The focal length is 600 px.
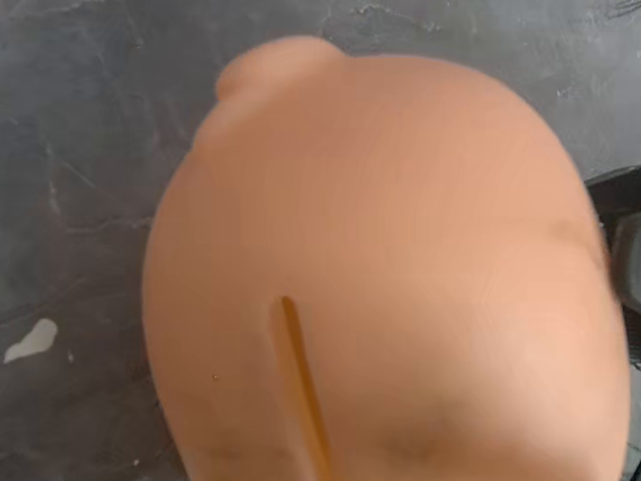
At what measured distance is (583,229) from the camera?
4.19 inches

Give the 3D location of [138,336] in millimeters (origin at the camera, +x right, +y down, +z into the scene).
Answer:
(-43, 22, 157)

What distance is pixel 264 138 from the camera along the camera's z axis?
0.104 m

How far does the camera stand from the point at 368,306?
0.093 m

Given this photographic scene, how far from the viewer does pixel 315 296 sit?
0.095m

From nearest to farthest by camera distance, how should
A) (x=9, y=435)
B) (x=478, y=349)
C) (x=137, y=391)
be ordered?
(x=478, y=349), (x=9, y=435), (x=137, y=391)

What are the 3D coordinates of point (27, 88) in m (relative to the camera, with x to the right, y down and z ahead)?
(-0.064, -0.032, 0.145)

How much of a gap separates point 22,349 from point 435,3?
0.222m

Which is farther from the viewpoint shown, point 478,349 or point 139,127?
point 139,127

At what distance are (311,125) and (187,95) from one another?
0.269ft

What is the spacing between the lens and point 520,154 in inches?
4.07

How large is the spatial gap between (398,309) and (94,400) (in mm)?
87

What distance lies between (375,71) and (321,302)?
0.043 meters

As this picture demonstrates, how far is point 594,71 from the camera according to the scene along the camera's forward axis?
44.3 cm

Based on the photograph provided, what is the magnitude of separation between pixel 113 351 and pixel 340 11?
141mm

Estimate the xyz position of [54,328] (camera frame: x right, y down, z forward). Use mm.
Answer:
(-57, 18, 143)

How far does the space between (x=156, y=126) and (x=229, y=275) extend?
0.080 metres

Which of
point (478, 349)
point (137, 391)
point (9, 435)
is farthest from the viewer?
point (137, 391)

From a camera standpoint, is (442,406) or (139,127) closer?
(442,406)

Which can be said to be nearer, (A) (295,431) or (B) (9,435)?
(A) (295,431)

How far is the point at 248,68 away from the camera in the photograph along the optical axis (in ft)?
0.380

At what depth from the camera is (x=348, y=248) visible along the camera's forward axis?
0.309 ft

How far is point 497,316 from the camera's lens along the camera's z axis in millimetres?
93
